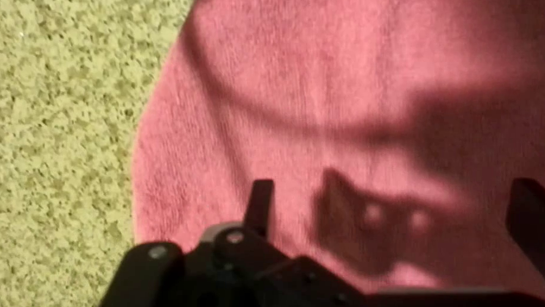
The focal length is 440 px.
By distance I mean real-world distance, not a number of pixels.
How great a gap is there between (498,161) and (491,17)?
68 millimetres

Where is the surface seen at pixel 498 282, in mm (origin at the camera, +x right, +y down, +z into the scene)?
(120, 69, 221)

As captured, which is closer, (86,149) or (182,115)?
(182,115)

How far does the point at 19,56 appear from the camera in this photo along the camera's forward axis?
25.5 cm

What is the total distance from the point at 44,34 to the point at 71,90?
3.2 cm

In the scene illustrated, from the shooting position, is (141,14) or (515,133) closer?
(515,133)

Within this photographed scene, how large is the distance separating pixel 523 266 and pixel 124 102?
0.754ft

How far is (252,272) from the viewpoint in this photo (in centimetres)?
10.0

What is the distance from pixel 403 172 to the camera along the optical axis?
21.7 cm

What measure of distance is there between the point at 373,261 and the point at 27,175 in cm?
21.1

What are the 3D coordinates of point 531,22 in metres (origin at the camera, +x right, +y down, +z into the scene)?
(0.115, -0.058, 0.183)

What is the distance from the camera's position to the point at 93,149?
0.853ft

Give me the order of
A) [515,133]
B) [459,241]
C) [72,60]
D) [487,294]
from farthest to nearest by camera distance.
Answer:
[72,60] > [459,241] > [515,133] > [487,294]

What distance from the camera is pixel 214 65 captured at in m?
0.23

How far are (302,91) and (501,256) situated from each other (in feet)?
0.44

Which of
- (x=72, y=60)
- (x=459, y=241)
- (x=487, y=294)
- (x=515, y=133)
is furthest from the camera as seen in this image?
(x=72, y=60)

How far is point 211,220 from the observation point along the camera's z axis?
0.25 metres

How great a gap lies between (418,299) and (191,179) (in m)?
0.17

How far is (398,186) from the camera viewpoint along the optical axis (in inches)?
8.66

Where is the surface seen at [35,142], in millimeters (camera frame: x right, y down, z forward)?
(-137, -6, 268)

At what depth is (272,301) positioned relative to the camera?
93 mm

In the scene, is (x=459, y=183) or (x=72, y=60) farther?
(x=72, y=60)

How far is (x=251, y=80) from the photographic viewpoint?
224mm
